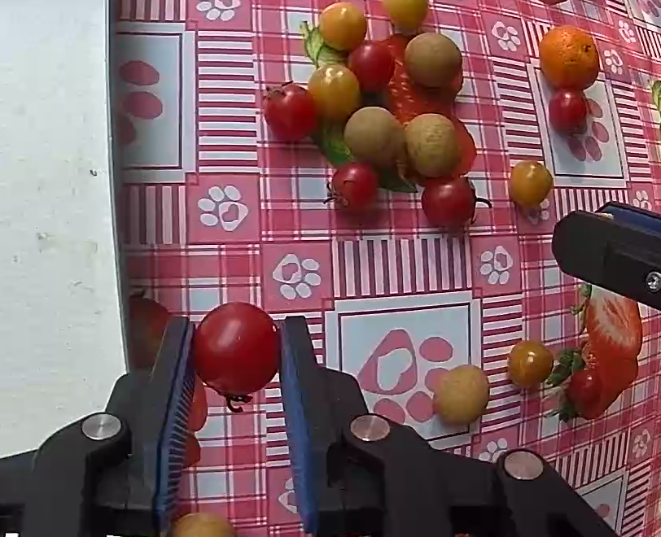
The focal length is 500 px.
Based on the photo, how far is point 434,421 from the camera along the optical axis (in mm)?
204

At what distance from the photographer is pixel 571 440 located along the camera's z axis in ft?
0.740

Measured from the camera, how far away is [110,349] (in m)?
0.164

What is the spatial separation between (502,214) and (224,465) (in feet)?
0.516

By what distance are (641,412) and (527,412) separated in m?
0.092

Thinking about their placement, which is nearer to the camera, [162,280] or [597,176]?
[162,280]

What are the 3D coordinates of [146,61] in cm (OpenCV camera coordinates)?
(-7.1, -8.1, 17.6)

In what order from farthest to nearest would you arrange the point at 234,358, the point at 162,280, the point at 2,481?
1. the point at 162,280
2. the point at 234,358
3. the point at 2,481

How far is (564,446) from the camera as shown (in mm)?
224

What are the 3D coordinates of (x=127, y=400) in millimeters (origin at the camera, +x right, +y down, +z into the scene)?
(-38, 26, 88)

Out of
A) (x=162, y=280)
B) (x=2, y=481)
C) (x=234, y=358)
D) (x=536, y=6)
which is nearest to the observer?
(x=2, y=481)

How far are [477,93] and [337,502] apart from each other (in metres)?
0.197

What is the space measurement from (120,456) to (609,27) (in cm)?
32.0

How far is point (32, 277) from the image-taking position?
15.6cm

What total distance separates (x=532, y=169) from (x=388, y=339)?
0.098 meters

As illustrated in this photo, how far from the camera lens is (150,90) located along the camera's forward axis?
0.176m

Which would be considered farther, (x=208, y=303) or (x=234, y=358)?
(x=208, y=303)

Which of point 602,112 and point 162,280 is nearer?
point 162,280

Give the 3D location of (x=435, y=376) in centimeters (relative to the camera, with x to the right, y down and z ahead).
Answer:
(4.4, 4.5, 20.4)

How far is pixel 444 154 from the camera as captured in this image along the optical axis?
19.5 centimetres

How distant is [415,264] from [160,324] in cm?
10.2

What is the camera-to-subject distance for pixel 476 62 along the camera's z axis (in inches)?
8.59

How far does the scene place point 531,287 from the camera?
0.723 feet
